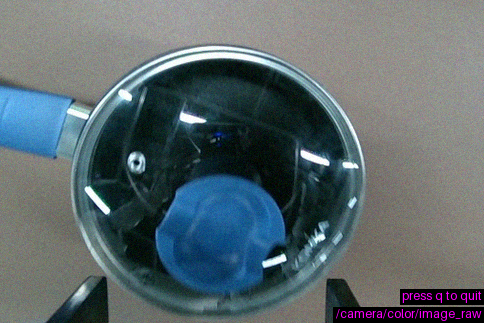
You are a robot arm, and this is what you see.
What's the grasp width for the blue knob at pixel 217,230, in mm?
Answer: Roughly 53 mm.
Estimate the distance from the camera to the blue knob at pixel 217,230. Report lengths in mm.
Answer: I'd estimate 173 mm.
